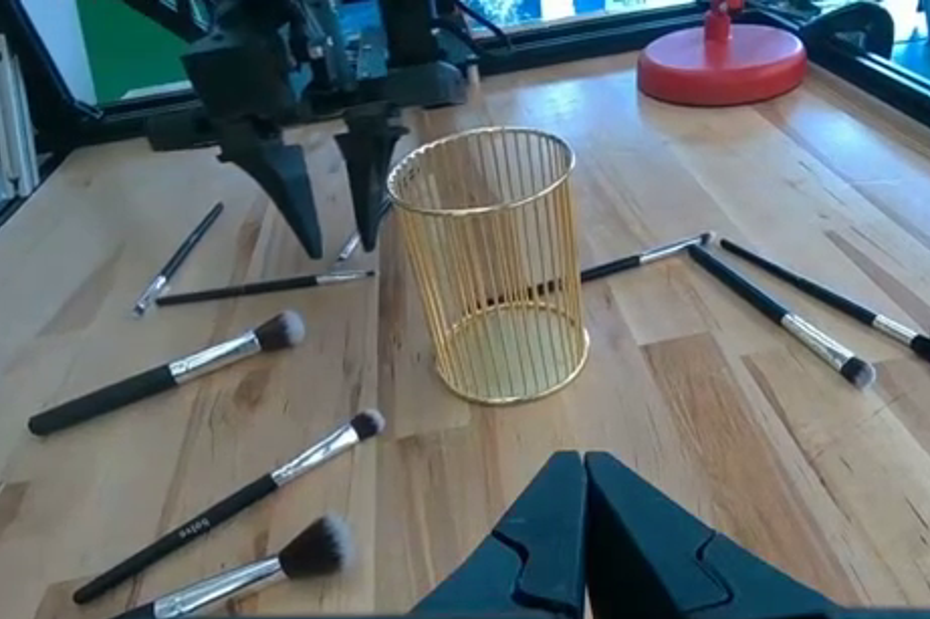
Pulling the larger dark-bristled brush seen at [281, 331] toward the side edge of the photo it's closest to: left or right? left
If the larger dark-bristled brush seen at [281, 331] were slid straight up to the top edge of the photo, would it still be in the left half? yes
